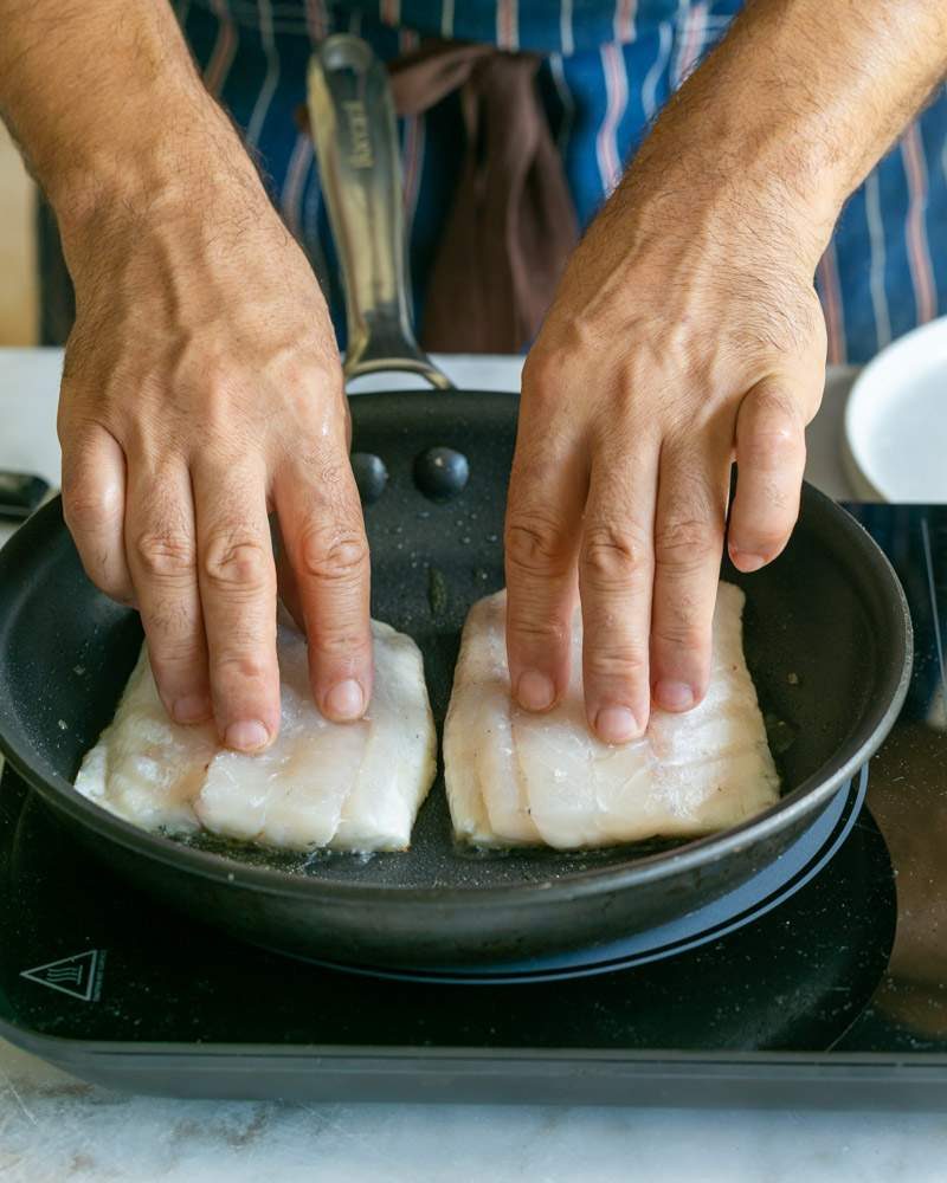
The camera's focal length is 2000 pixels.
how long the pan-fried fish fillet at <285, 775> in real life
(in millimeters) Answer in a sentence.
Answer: The physical length of the pan-fried fish fillet at <285, 775> comes to roughly 115 mm.
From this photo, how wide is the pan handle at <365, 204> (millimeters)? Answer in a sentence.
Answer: Side to side, the width of the pan handle at <365, 204> is about 29 mm.
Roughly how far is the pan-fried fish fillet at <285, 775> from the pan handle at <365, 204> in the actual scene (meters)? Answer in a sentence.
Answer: Measured point to point, the pan-fried fish fillet at <285, 775> and the pan handle at <365, 204> are 0.271 m apart.
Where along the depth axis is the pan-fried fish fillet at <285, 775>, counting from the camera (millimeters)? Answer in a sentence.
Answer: The camera is separated from the pan-fried fish fillet at <285, 775> by 631 mm.
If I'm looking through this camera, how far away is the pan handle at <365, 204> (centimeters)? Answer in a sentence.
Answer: The camera sees the pan handle at <365, 204> at a depth of 79.8 cm.
